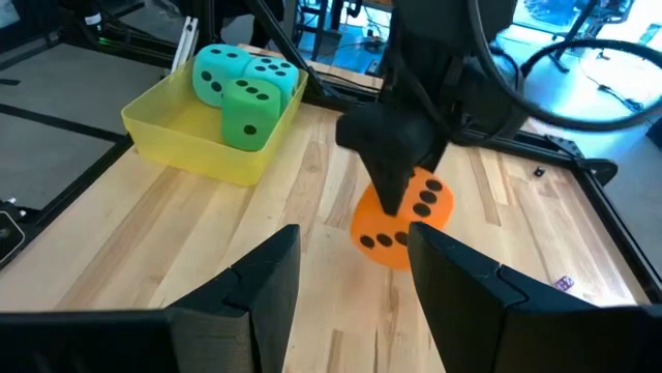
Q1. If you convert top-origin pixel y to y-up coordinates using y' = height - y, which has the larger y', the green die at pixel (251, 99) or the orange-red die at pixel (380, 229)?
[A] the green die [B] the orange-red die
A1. A

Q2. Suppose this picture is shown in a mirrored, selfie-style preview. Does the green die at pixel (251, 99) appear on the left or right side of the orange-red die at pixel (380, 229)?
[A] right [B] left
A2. A

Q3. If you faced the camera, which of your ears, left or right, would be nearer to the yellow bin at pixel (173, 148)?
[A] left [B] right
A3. B

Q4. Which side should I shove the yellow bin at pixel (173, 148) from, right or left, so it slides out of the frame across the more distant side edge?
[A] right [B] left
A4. B

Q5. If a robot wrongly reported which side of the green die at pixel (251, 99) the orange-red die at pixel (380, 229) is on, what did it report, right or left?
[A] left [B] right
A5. A

